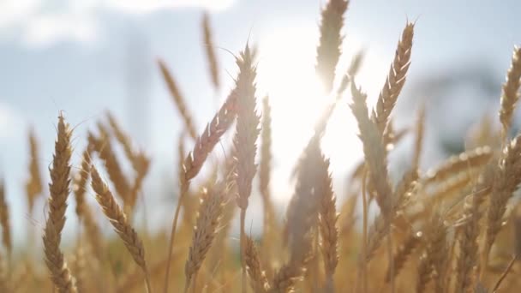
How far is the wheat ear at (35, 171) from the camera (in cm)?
84.4
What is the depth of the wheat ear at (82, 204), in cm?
76.6
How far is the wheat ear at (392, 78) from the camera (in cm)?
54.8
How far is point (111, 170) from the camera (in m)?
0.724
